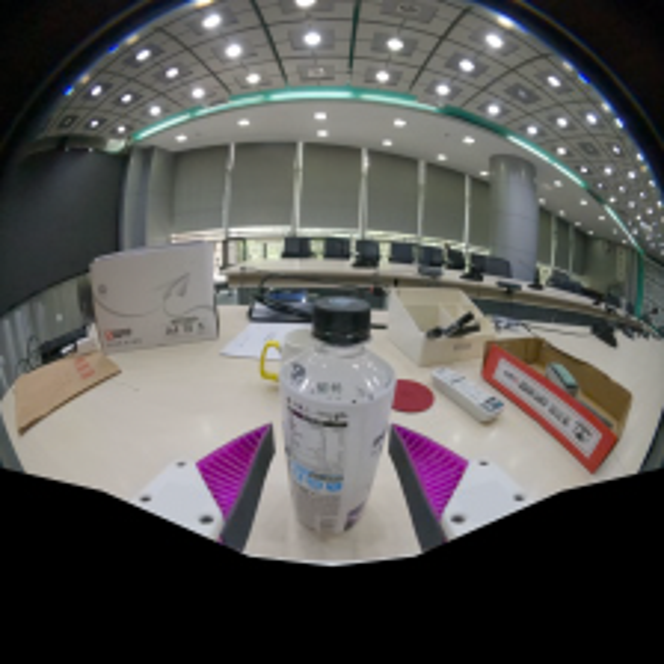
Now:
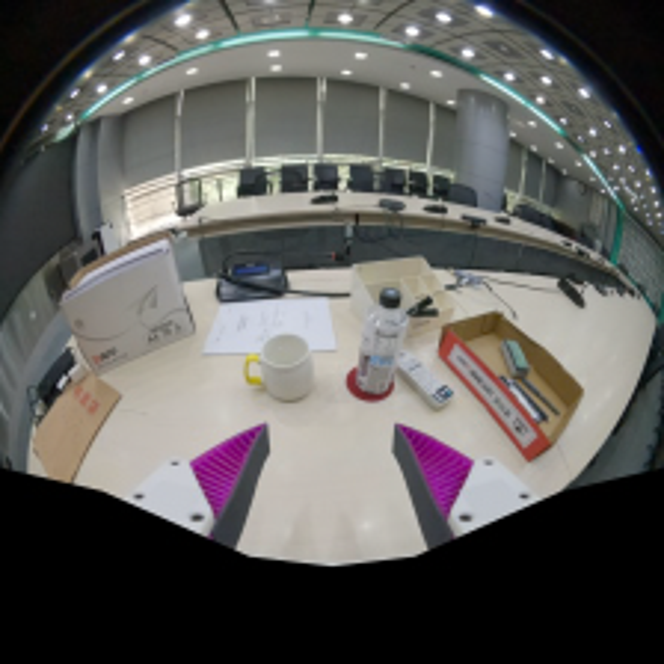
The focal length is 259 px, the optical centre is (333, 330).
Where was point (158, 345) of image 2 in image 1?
[176, 340]
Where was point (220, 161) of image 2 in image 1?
[267, 225]
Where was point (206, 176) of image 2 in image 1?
[251, 238]
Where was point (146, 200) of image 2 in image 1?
hidden
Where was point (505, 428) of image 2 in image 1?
[562, 438]
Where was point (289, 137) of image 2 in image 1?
[333, 210]
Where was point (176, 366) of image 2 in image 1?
[189, 359]
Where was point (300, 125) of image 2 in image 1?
[344, 198]
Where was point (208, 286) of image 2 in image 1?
[241, 309]
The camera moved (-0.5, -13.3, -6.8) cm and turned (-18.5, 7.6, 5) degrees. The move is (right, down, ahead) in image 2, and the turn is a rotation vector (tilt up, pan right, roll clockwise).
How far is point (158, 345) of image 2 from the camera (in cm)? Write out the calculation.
Same point in image 1: (176, 340)
Lens distortion: too large to triangulate
Depth by eye ≈ 51.2 cm
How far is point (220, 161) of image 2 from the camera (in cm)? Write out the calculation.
Same point in image 1: (267, 225)
Lens distortion: too large to triangulate
Depth by eye ≈ 358.0 cm
